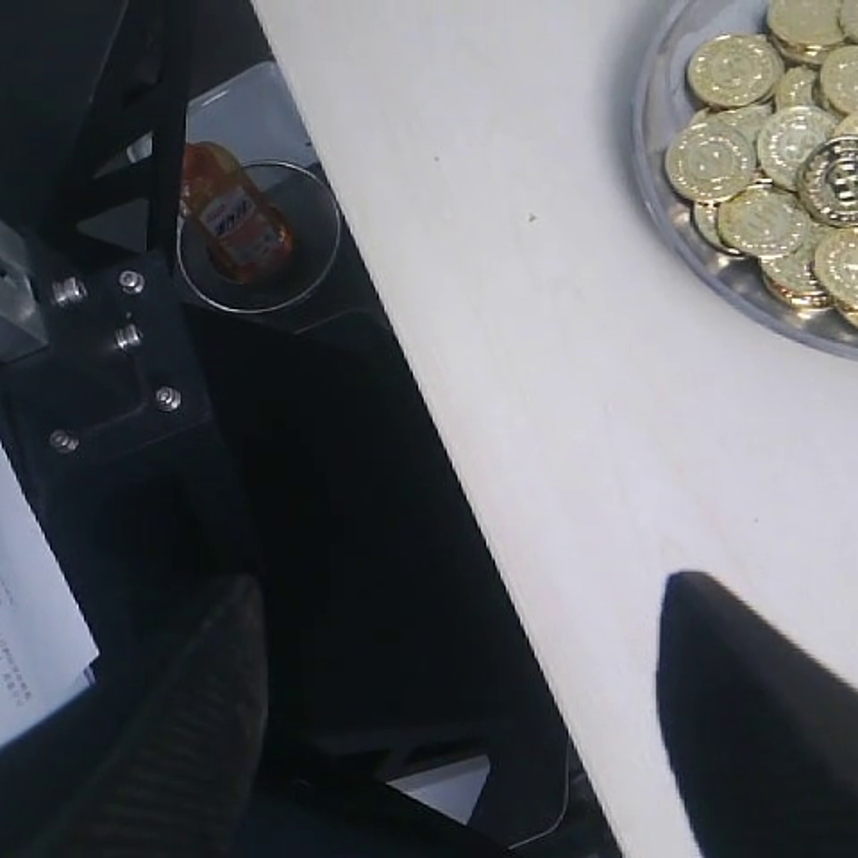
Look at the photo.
I'm curious how wide the gold coin at column 710, row 161 is. Measure in centimetres. A rough figure will do.
Answer:
3
